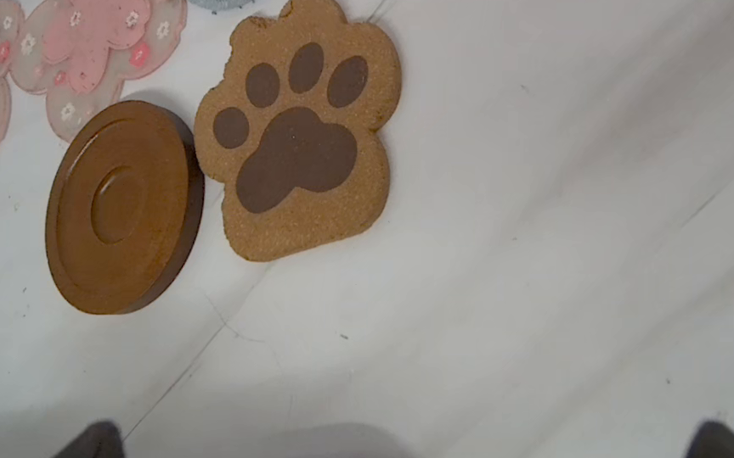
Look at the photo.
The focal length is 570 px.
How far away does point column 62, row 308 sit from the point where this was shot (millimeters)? Somewhere near 347mm.
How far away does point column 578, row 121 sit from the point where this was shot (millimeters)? Somewhere near 215mm.
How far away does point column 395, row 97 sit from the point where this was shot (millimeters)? Somewhere near 252mm.
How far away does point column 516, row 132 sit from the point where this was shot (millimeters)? Somewhere near 226mm.
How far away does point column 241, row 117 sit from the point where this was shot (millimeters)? Somewhere near 289mm.
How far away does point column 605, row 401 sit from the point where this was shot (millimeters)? Somewhere near 204mm.
